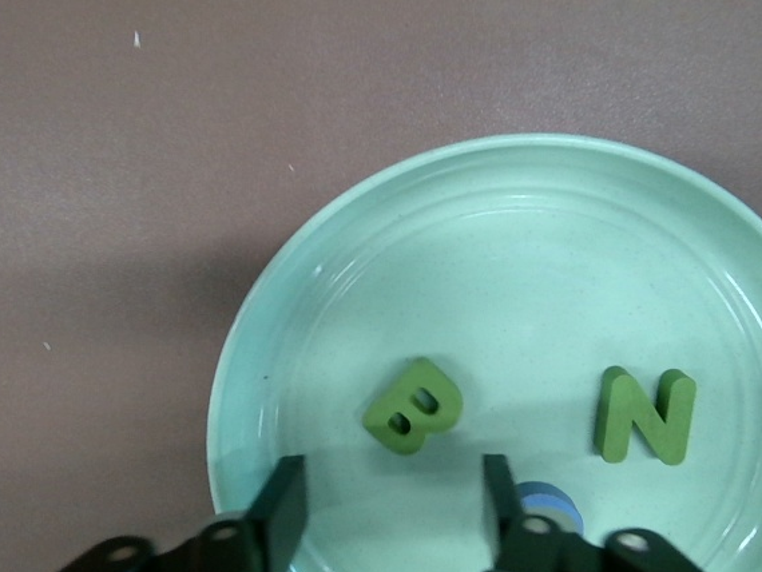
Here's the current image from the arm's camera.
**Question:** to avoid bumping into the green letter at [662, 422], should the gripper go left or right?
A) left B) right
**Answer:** A)

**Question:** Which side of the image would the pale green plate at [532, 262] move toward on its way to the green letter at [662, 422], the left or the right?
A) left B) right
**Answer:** B)

